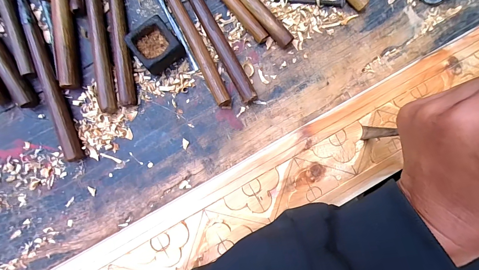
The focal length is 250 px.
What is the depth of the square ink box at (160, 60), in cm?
28.3
